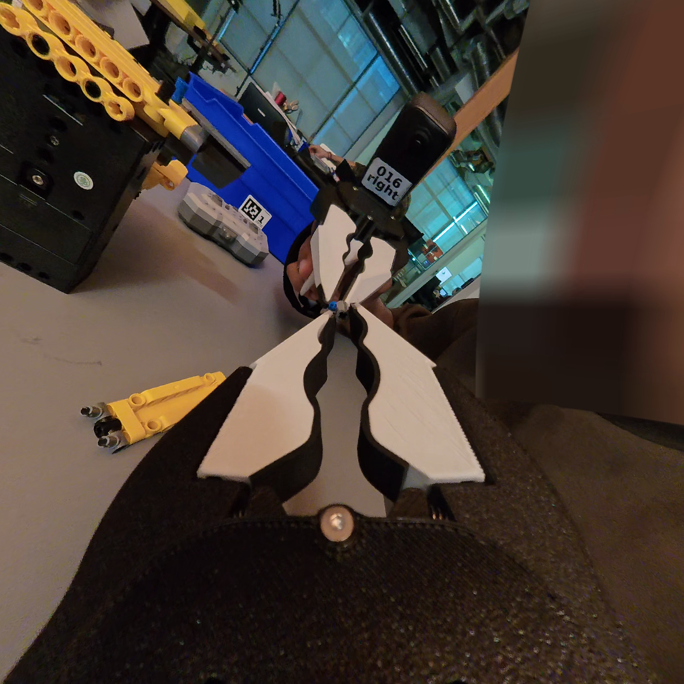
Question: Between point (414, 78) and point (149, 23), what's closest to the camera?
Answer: point (149, 23)

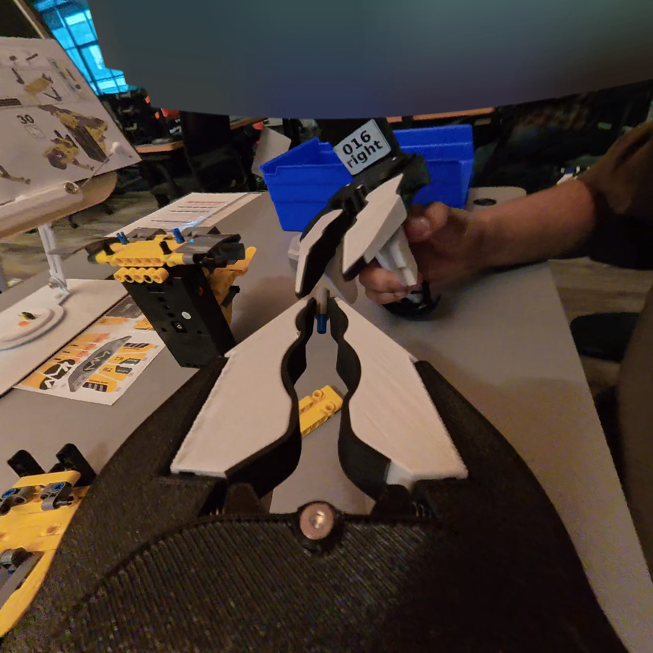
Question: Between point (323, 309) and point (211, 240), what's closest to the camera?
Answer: point (323, 309)

